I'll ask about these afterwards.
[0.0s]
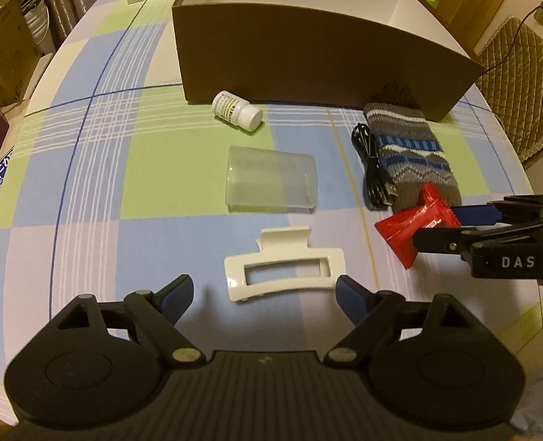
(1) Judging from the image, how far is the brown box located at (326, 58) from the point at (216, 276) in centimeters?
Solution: 21.6
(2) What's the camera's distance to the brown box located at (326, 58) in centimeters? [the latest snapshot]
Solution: 21.3
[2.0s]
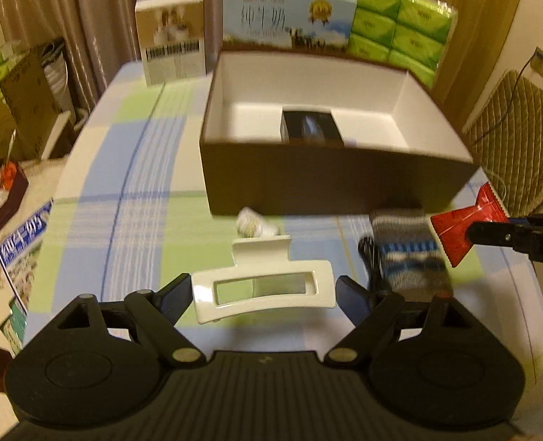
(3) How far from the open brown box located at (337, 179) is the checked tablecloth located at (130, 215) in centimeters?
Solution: 25.3
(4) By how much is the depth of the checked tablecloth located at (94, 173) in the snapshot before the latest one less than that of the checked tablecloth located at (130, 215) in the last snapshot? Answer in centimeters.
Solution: 9.0
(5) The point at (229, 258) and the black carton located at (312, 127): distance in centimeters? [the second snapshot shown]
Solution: 20.7
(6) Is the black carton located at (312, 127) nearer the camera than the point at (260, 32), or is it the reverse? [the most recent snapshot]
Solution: black carton located at (312, 127)
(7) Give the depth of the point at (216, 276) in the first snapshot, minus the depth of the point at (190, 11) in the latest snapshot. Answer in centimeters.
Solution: -16.1
